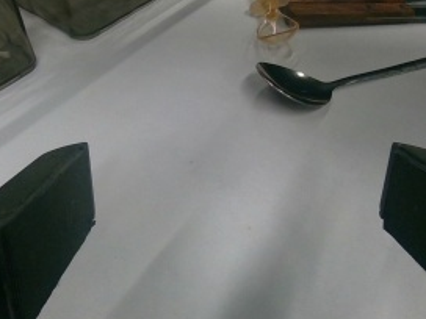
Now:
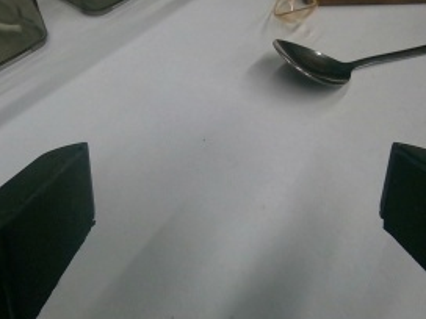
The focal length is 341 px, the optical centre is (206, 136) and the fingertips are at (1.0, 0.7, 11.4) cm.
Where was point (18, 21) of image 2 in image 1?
[7, 47]
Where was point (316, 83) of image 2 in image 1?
[297, 104]
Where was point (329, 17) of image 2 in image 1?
[310, 39]
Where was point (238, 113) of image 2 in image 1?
[224, 133]
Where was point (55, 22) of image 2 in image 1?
[43, 48]
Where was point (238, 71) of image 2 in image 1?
[223, 92]
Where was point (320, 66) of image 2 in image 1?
[302, 87]
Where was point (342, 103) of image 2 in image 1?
[324, 122]
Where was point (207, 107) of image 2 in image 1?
[194, 128]
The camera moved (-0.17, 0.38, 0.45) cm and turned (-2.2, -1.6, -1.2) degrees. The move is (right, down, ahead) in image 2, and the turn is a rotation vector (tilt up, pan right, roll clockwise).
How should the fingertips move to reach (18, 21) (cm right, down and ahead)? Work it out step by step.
Same point in image 1: (7, 47)
Lens distortion: small
Without the rotation = (7, 47) rotated by (2.2, 1.6, 1.2) degrees = (19, 30)
Disparity in y = 30 − 21 = 9 px, too small to triangulate
Depth ≈ 16.6 cm
Right of the camera ≈ -9.3 cm
Down from the camera ≈ -5.7 cm
From the fingertips = (right, down, depth) − fingertips = (-9.3, -5.7, 16.6) − (1.0, 0.7, 11.4) = (-10.3, -6.4, 5.2) cm
Between the fingers? no
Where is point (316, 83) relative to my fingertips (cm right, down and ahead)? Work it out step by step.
Same point in image 1: (297, 104)
Lens distortion: small
Without the rotation = (297, 104) rotated by (2.2, 1.6, 1.2) degrees = (308, 92)
Disparity in y = 92 − 83 = 9 px, too small to triangulate
Depth ≈ 18.1 cm
Right of the camera = (x − centre x) × depth / focal length = (316 − 206) × 18.1 / 341 = 5.8 cm
Down from the camera = (y − centre y) × depth / focal length = (83 − 136) × 18.1 / 341 = -2.8 cm
From the fingertips = (right, down, depth) − fingertips = (5.8, -2.8, 18.1) − (1.0, 0.7, 11.4) = (4.8, -3.5, 6.7) cm
Between the fingers? no
